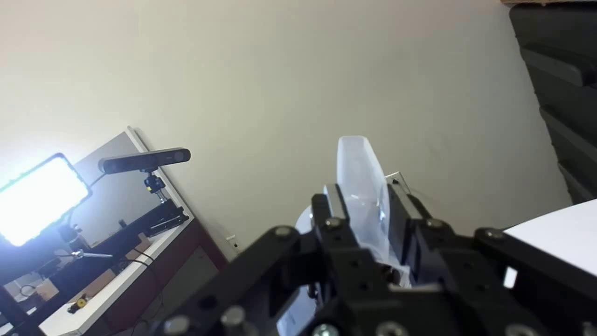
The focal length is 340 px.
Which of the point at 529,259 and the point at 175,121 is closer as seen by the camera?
the point at 529,259

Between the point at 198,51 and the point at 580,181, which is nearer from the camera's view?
the point at 580,181

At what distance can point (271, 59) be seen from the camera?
154.2 cm

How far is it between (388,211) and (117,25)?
73.44 inches

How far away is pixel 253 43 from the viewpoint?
5.032ft

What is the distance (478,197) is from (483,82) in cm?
52.3

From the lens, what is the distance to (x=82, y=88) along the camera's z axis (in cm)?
179.3

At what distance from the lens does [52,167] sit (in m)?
0.647

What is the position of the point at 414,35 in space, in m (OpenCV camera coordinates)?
(0.466, -0.534, 1.372)

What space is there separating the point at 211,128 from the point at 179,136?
0.188 meters

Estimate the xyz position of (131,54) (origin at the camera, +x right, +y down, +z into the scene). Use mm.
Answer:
(-814, -559, 1673)

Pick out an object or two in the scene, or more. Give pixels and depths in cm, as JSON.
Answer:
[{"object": "handle", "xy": [356, 163], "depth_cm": 19.0}]

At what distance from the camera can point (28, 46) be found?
1.756m

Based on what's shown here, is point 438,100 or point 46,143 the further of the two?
point 46,143

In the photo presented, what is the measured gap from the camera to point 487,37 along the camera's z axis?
131.5 centimetres

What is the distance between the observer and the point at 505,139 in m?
1.443

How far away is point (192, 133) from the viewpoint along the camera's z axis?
1.768 meters

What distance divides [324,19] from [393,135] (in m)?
0.584
